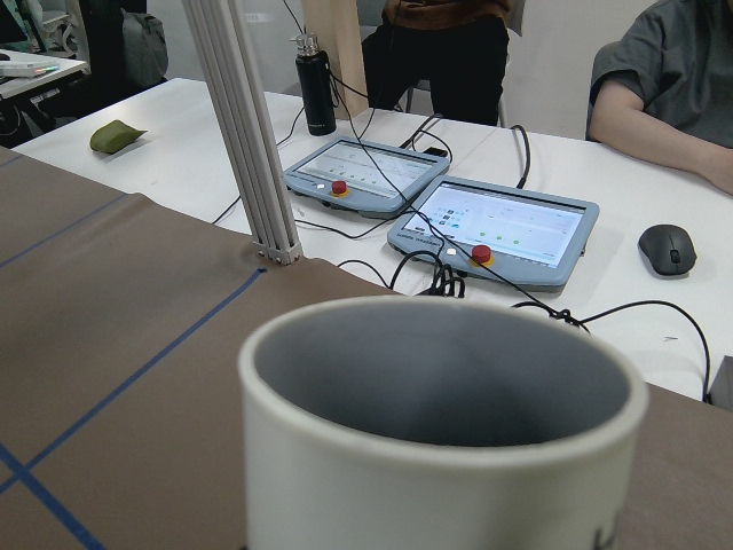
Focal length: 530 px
true distance the spot at (677, 454) to the spot at (457, 533): 0.463 m
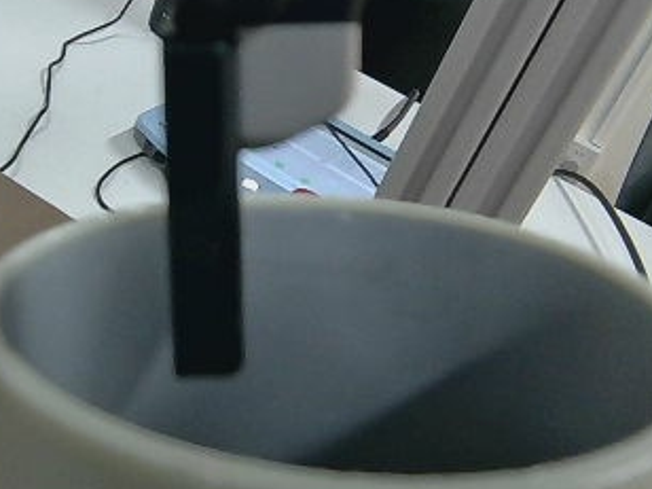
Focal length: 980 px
true distance the spot at (259, 200) to the spot at (286, 83): 0.053 m
